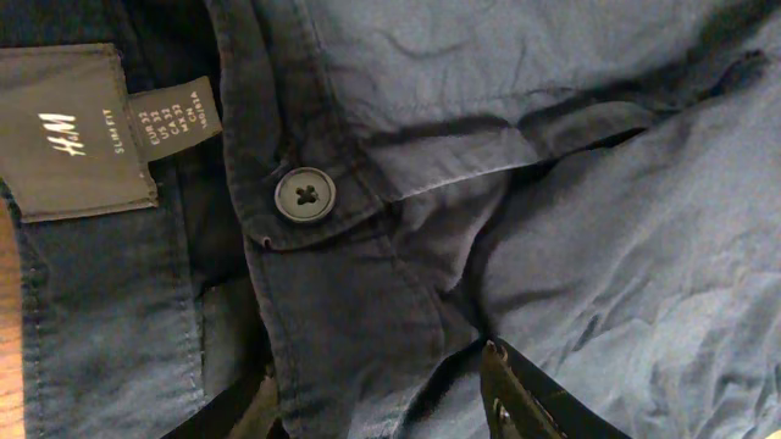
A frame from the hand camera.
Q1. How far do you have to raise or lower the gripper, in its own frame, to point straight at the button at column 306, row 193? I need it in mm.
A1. 31 mm up.

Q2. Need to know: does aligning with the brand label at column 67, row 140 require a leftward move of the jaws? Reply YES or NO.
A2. YES.

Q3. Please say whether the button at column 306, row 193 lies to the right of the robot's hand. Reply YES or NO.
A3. NO.

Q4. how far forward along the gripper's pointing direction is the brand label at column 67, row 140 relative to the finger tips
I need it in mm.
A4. 19 mm.

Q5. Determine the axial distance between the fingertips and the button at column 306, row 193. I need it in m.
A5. 0.030 m.

